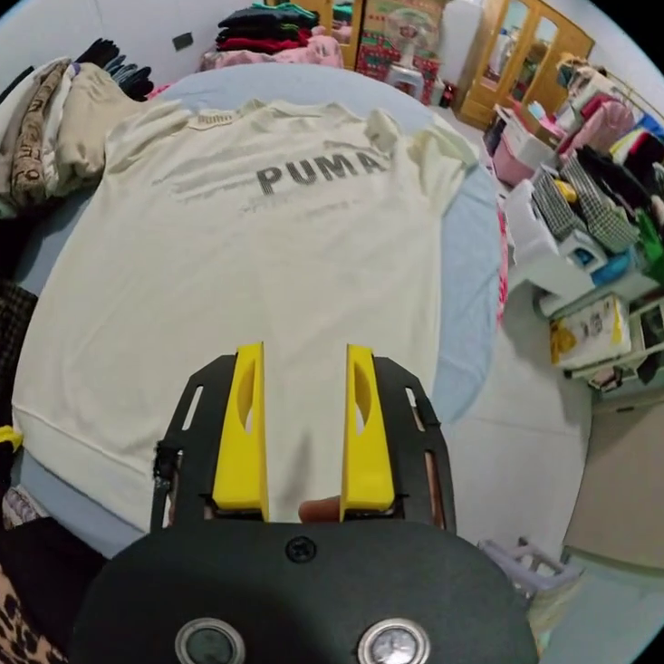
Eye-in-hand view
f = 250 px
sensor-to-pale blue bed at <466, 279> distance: 13.4 inches
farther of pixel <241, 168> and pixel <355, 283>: pixel <241, 168>
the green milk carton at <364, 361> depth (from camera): no green milk carton in view
